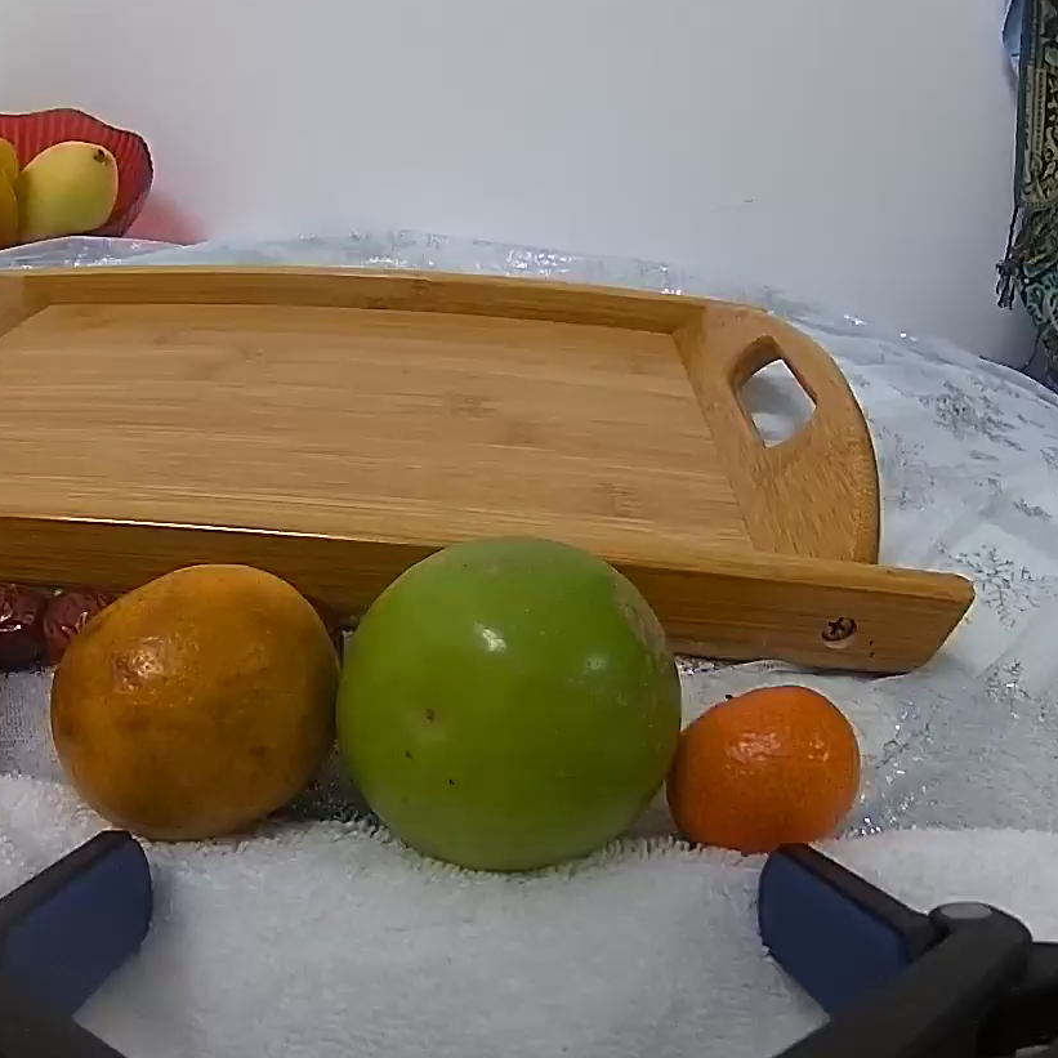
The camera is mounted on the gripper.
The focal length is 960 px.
From the viewpoint of the camera, is the orange at pixel (767,768) to the right or left of the white terry towel at pixel (316,967)?
right

The green fruit at pixel (509,681) stays put; if you carried the wooden tray at pixel (123,425) there, would you move it right or left across the image?
right

Fingers open to 0.9 inches. Is the green fruit at pixel (509,681) too wide for them? Reply YES or NO.
YES

On screen, is the orange at pixel (767,768) positioned down or up compared with the wooden tray at pixel (123,425)?
down

The orange at pixel (767,768) won't move. To reach it, does the white terry towel at pixel (316,967) go up or down in the image?
up

